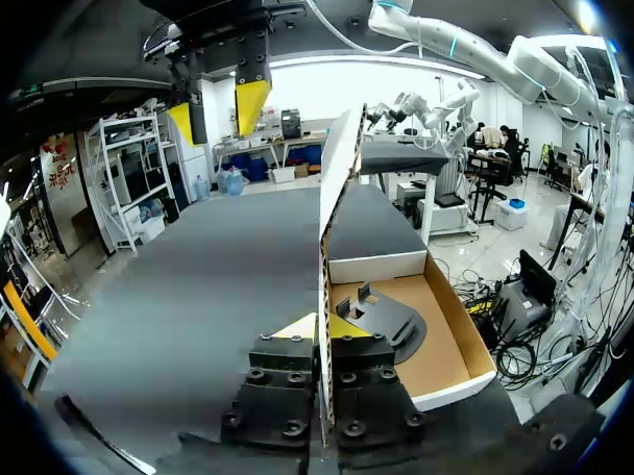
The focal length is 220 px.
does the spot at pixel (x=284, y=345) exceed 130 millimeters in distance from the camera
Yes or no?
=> no
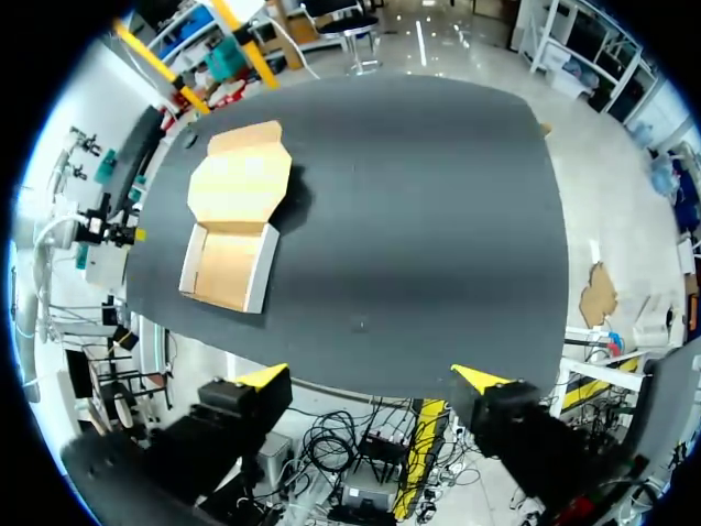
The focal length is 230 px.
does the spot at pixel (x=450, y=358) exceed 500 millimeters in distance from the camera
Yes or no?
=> no
